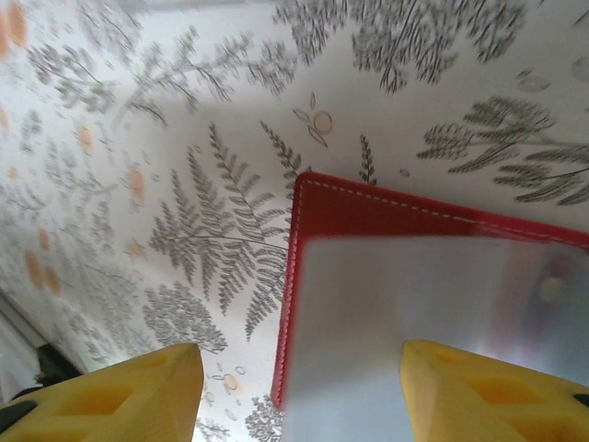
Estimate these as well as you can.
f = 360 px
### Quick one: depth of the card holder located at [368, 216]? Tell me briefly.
4.5in, roughly.

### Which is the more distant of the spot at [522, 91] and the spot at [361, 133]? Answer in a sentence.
My answer is the spot at [361, 133].

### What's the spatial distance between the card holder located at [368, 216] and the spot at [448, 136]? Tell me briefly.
roughly 1.3in

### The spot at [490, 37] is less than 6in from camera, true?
Yes

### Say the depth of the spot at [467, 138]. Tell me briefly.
About 3.9in from the camera.

